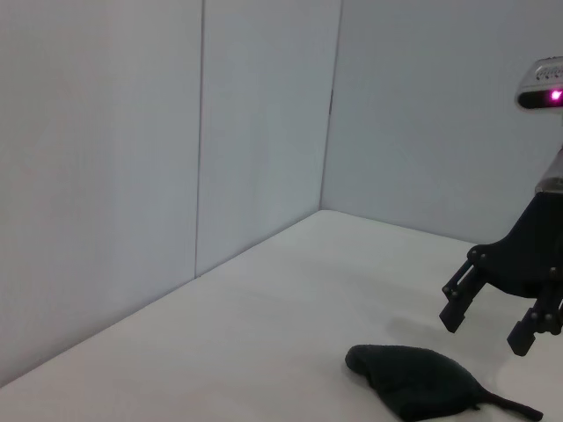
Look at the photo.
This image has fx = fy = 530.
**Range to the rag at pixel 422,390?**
I'd say 485 millimetres.

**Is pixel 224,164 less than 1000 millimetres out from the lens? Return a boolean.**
True

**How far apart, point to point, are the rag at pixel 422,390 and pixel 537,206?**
Straight line: 192 millimetres.

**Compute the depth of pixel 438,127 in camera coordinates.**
Approximately 883 millimetres.

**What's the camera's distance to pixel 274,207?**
About 854 millimetres from the camera.

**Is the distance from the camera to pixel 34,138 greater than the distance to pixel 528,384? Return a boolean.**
False

